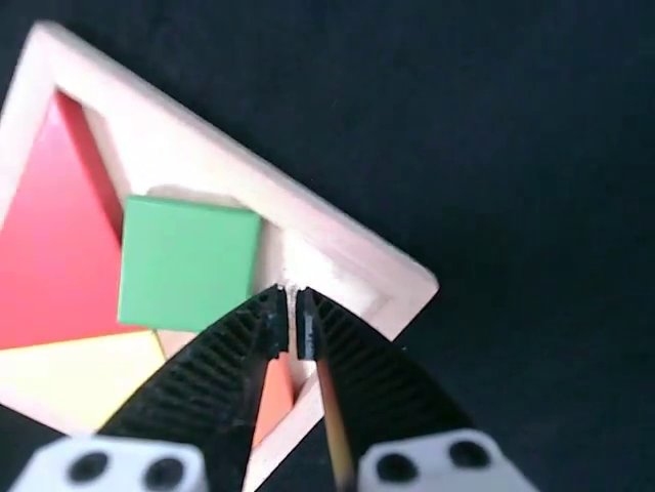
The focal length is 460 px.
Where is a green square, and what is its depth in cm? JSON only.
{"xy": [186, 262], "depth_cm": 13.2}
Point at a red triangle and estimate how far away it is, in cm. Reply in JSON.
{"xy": [51, 247], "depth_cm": 13.5}
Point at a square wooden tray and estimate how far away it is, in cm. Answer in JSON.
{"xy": [338, 241], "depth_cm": 13.2}
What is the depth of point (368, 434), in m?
0.082
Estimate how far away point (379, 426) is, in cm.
8.4
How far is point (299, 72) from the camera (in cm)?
12.1
